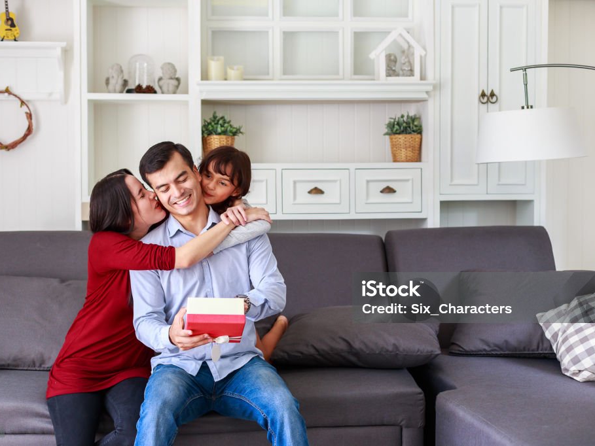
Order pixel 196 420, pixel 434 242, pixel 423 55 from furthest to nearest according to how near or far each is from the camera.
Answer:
pixel 423 55 > pixel 434 242 > pixel 196 420

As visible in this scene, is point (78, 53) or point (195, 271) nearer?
point (195, 271)

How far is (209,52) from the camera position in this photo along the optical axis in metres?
3.31

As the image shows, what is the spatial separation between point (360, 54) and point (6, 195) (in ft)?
6.33

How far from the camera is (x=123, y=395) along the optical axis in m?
1.92

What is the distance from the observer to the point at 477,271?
8.56 feet

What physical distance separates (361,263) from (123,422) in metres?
1.21

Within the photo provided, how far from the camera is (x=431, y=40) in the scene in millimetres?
3220

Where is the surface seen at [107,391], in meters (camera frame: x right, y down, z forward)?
(-0.57, 0.50, 1.97)

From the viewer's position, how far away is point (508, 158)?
9.04 ft

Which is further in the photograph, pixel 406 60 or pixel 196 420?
pixel 406 60

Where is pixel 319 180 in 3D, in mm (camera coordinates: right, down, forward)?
(107, -203, 3201)

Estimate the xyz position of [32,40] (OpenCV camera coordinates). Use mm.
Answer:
(-1325, -911, 3305)

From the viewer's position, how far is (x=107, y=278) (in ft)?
6.60

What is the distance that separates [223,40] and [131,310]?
5.83ft

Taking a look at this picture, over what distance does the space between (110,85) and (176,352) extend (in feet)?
5.78

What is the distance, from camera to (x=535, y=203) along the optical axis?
3.33m

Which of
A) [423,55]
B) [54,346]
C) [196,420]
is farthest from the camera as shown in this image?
[423,55]

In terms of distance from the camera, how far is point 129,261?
1.85 meters

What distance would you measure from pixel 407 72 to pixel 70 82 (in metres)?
1.67

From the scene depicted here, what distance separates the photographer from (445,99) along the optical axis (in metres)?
3.24

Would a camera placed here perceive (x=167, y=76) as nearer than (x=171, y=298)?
No

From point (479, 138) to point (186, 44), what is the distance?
1.54 meters
